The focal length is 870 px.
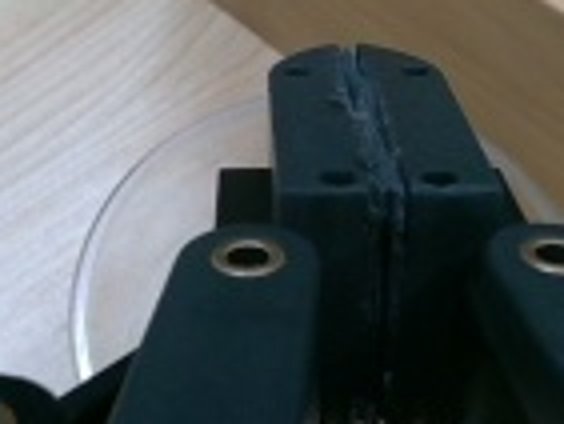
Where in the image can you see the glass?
(142, 246)

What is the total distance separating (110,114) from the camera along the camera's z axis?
0.816ft

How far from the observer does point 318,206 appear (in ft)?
0.282

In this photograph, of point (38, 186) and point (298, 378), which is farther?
point (38, 186)

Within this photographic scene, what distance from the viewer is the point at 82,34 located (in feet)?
0.866

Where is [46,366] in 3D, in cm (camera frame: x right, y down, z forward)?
(-5.6, 3.6, 20.9)

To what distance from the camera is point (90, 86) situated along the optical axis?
0.832ft

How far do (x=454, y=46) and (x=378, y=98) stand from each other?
0.102 metres

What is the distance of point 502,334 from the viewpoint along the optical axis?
0.250 ft

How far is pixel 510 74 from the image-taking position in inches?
7.75

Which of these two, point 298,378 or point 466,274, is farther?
point 466,274

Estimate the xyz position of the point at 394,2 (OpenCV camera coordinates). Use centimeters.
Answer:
(2.8, -5.2, 21.1)

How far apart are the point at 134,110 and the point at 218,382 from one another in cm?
19.3

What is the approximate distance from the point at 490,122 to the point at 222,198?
4.93 inches

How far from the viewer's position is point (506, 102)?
204 millimetres

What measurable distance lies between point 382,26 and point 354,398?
5.68 inches

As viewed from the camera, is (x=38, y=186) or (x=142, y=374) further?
(x=38, y=186)

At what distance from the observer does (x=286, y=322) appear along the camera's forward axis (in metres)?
0.071
